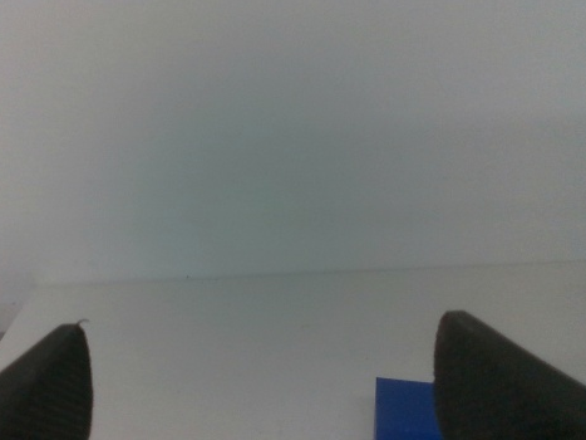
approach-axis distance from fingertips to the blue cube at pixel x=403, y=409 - 19 centimeters.
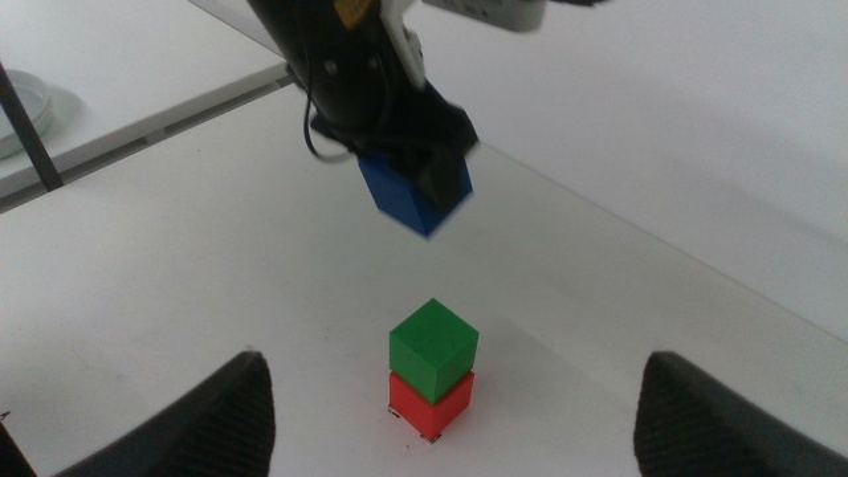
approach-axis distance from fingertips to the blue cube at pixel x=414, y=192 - 24 centimeters.
